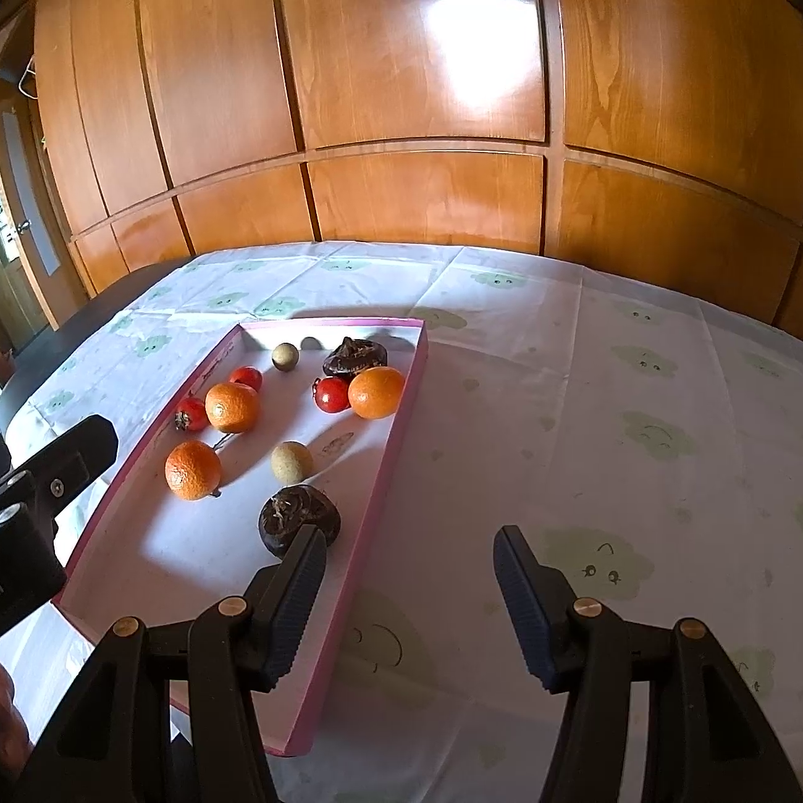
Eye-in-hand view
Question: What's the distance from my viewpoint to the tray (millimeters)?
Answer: 197 mm

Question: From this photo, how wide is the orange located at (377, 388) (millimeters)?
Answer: 34 mm

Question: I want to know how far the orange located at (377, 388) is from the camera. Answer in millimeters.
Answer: 242 mm

